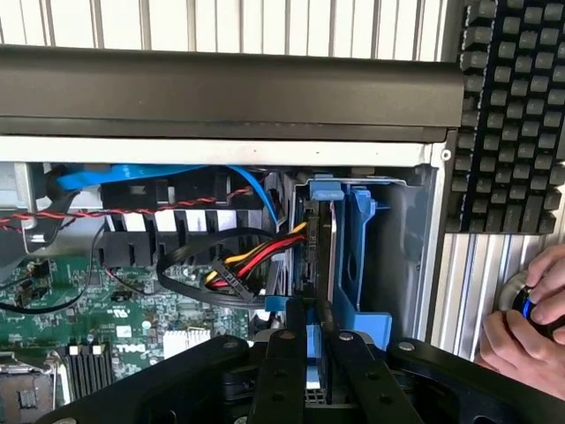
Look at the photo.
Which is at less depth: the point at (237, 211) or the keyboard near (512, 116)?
point at (237, 211)
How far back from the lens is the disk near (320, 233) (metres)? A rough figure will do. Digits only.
0.19
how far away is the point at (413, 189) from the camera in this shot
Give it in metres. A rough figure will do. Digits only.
0.20
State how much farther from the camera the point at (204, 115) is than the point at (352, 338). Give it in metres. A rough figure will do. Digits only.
0.04
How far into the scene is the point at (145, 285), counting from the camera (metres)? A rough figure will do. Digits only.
0.33
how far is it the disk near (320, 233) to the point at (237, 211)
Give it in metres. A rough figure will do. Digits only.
0.07
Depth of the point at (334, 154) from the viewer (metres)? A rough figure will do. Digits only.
0.16
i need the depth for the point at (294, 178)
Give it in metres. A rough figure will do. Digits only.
0.19
